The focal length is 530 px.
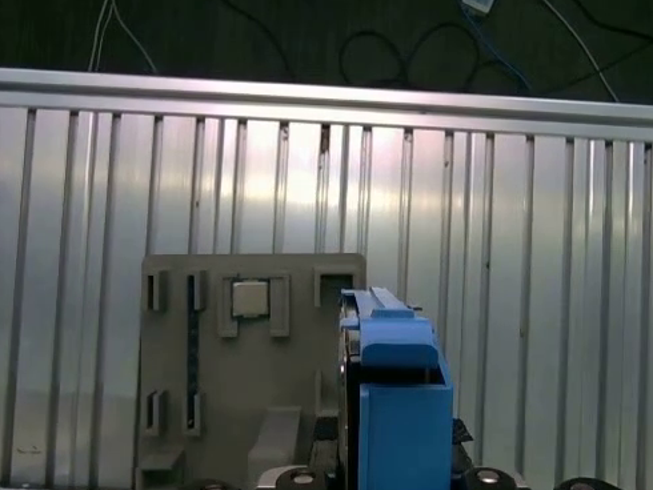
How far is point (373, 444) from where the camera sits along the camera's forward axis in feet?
0.379

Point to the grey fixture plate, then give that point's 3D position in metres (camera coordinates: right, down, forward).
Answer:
(255,366), at (-0.065, 0.113, 0.494)

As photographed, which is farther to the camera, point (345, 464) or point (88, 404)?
point (88, 404)

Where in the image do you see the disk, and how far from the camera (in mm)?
(396, 406), 115 mm

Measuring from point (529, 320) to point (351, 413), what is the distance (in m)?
0.426

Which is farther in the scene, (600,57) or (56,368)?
(600,57)

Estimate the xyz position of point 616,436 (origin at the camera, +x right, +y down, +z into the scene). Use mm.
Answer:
(280, 185, 496)

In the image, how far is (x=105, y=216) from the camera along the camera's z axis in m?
0.509

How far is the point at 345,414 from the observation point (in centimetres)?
12.4

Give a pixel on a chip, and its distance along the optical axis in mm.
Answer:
(249, 298), 487 mm

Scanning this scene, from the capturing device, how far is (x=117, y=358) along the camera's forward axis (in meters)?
0.503

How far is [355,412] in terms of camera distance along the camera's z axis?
12.2 centimetres

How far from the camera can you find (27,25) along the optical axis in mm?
1369

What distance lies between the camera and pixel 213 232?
1.667 ft

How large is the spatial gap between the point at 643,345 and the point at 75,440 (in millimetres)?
549

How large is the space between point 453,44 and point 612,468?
1133 millimetres

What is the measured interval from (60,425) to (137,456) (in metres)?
0.078

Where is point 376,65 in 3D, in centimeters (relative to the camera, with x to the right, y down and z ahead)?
(13.0, -46.1, 135.0)

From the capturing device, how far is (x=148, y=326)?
1.627ft
